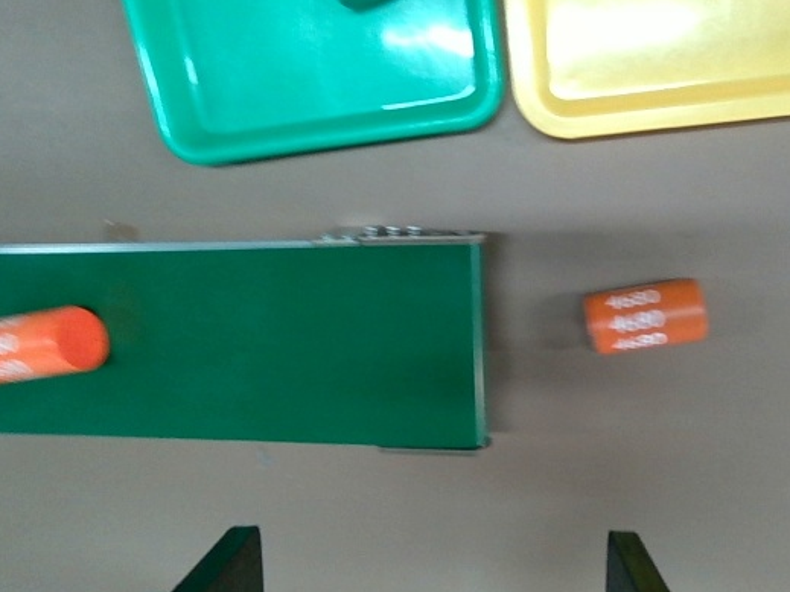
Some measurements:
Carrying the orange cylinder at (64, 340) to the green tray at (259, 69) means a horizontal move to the right in the frame.
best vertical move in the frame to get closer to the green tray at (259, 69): up
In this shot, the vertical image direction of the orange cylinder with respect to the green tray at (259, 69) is down.
